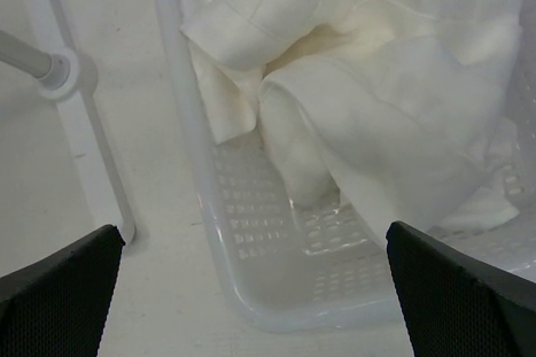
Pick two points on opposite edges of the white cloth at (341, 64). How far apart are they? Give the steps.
Real size ≈ 19.6 cm
Edges: (194, 64), (512, 64)
Apparent size = 512 - 194 = 318 px
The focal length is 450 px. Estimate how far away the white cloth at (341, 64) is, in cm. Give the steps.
Distance from the camera = focal length × real size / apparent size = 450 × 19.6 / 318 = 27.7 cm
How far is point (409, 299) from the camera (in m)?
0.128
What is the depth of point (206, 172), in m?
0.295
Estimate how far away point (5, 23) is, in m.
0.495
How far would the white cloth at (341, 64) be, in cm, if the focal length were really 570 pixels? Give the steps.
Distance from the camera = focal length × real size / apparent size = 570 × 19.6 / 318 = 35.1 cm
